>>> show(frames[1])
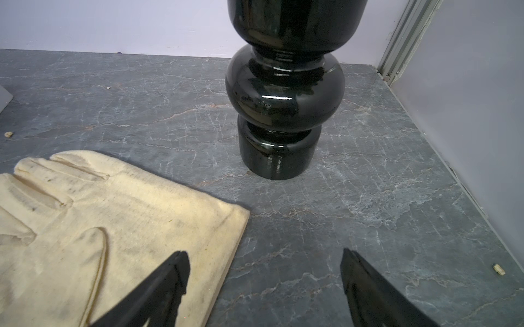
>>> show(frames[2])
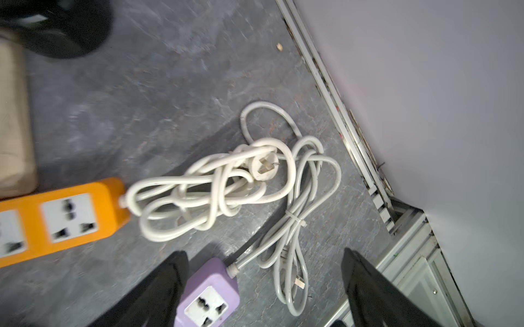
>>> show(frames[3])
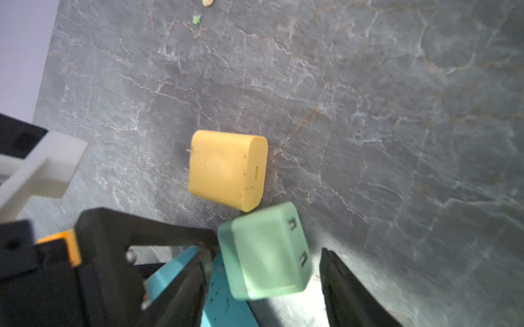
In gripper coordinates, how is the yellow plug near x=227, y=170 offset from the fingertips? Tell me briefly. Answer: Estimate: 19mm to the left, 39mm up and 24mm forward.
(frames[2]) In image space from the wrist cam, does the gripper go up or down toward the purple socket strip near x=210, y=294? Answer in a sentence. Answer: Shift down, then it points at the purple socket strip near x=210, y=294.
